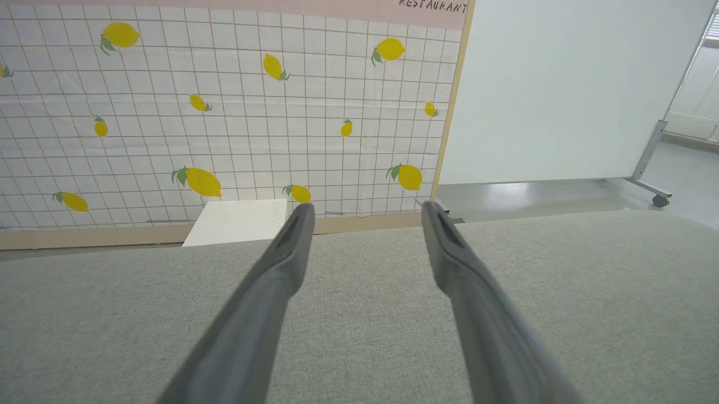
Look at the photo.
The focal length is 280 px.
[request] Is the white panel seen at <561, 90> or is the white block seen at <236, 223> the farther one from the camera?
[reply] The white panel.
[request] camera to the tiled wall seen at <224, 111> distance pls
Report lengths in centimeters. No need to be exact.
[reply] 66 centimeters.
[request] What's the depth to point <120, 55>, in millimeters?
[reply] 562 millimeters.
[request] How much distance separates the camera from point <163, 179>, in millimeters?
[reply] 707 millimeters.
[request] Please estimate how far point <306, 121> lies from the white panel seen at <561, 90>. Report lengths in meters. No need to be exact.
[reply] 0.96 meters.
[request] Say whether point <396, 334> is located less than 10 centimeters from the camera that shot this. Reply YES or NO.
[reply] NO.
